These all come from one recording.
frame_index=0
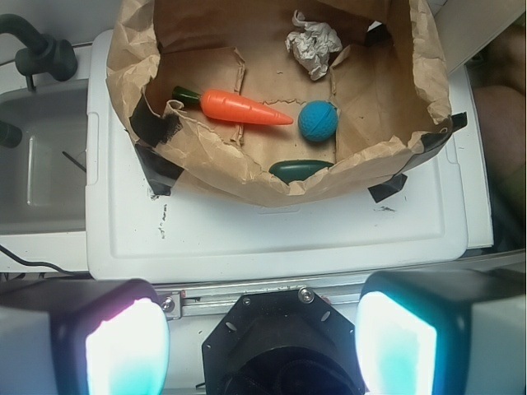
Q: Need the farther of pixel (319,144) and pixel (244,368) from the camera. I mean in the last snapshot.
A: My answer is pixel (319,144).
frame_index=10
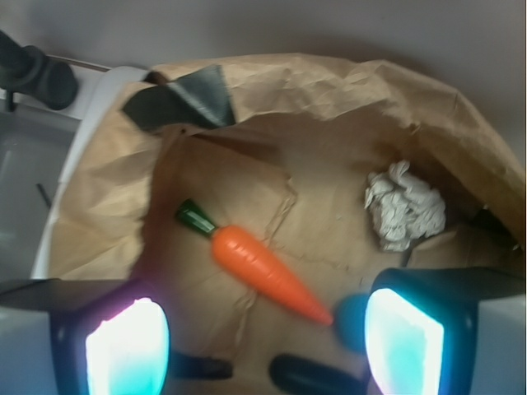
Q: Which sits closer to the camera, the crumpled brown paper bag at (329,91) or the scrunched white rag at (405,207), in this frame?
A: The crumpled brown paper bag is closest.
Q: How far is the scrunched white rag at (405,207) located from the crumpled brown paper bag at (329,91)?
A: Roughly 3.9 inches.
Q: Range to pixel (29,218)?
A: It's about 10.1 inches away.
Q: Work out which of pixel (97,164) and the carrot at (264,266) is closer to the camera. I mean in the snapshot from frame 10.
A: Pixel (97,164), I think.
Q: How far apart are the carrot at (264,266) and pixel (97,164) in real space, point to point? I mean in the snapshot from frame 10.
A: They're about 4.6 inches apart.
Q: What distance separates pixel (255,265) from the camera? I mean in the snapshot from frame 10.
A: The camera is 7.0 inches from pixel (255,265).
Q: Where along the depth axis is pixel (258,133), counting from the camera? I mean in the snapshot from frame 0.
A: That's 11.3 inches.
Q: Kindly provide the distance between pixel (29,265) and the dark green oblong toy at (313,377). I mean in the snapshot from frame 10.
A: My estimate is 10.8 inches.
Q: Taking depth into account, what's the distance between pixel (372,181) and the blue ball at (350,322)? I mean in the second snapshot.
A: I get 3.8 inches.
